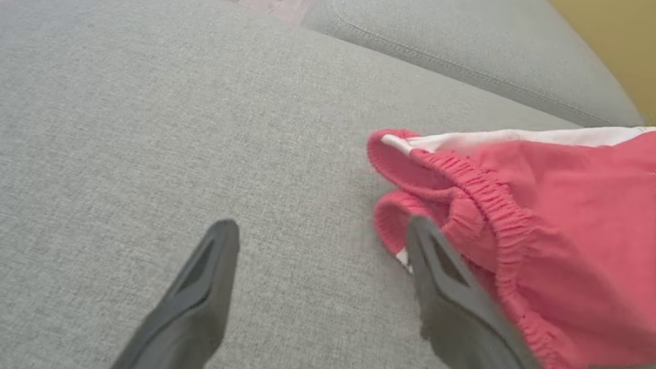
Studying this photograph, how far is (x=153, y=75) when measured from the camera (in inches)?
11.04

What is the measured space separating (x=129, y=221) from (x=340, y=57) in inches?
10.12

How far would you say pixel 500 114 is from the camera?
39.4cm

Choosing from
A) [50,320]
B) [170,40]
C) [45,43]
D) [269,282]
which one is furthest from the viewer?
[170,40]

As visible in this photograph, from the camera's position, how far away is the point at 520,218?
180mm

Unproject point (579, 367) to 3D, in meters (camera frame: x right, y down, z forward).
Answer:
(0.115, 0.084, 0.192)

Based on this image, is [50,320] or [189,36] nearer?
[50,320]

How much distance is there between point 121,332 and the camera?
15.9cm

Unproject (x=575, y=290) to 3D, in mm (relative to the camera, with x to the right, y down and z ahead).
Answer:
(110, 47, 188)

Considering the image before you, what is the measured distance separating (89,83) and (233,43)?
0.125 metres

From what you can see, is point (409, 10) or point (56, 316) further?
point (409, 10)

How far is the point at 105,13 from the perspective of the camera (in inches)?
13.19

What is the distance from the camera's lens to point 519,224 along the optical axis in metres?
0.179

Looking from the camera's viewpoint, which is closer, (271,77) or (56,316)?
(56,316)

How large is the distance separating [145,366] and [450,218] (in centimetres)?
14.6

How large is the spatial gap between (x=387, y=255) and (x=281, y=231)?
5.6 cm

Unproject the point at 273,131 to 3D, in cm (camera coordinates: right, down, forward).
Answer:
(-3.4, -3.3, 26.6)

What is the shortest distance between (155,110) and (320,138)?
0.101 m

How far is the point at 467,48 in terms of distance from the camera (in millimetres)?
609

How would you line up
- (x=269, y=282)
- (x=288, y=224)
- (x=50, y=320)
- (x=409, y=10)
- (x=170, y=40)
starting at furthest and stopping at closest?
(x=409, y=10)
(x=170, y=40)
(x=288, y=224)
(x=269, y=282)
(x=50, y=320)

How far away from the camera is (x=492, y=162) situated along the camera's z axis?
224 mm

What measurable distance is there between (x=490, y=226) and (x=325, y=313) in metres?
0.081

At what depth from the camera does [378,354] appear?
18.1 centimetres
